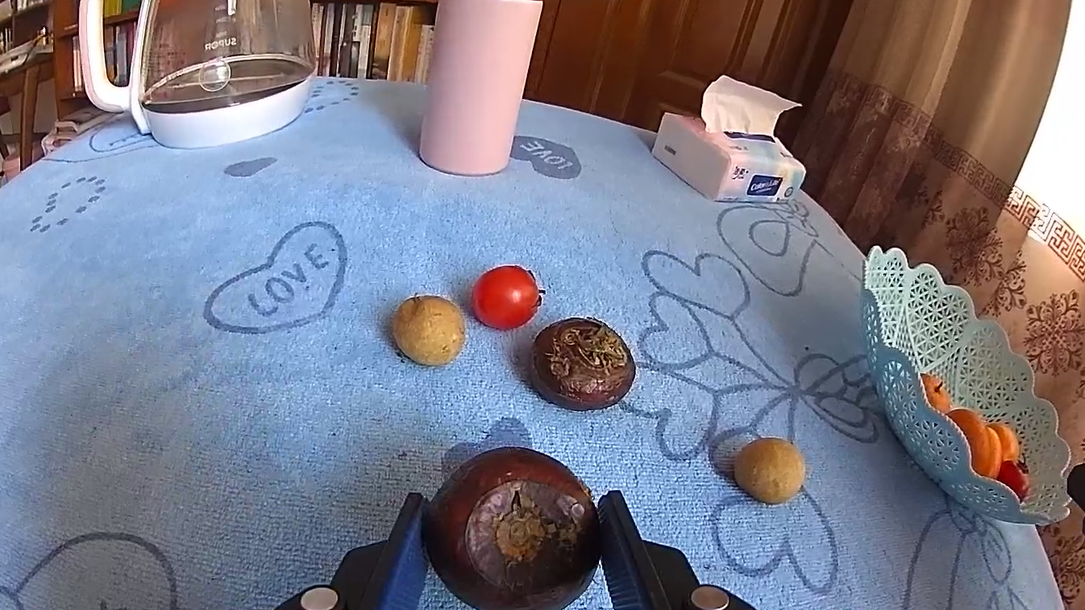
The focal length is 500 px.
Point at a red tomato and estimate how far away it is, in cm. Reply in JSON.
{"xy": [508, 295], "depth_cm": 19.6}
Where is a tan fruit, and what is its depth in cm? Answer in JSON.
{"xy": [427, 324], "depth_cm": 17.2}
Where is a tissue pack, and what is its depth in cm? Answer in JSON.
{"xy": [727, 163], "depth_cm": 34.6}
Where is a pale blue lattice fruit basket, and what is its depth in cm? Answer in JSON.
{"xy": [920, 321], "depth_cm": 27.4}
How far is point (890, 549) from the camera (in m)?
0.163
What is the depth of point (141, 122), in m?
0.271
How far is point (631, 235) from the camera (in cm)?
28.4
